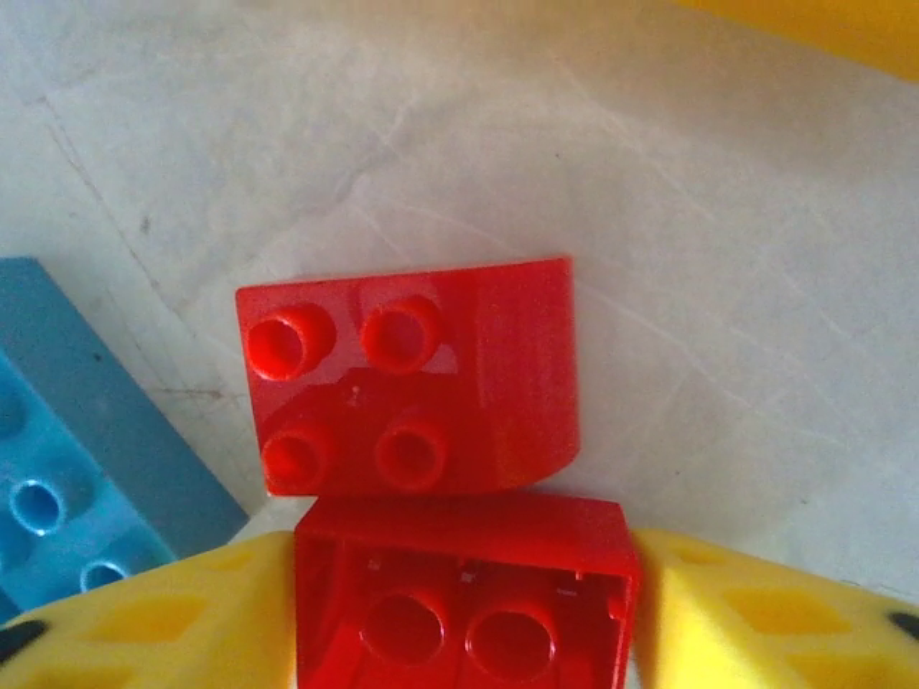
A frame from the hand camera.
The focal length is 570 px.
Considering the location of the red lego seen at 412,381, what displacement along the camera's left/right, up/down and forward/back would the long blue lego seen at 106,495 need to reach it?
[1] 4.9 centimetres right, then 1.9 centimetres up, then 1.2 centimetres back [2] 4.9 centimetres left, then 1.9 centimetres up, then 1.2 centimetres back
[1]
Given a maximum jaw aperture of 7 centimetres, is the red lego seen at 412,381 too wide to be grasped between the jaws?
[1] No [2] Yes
[1]
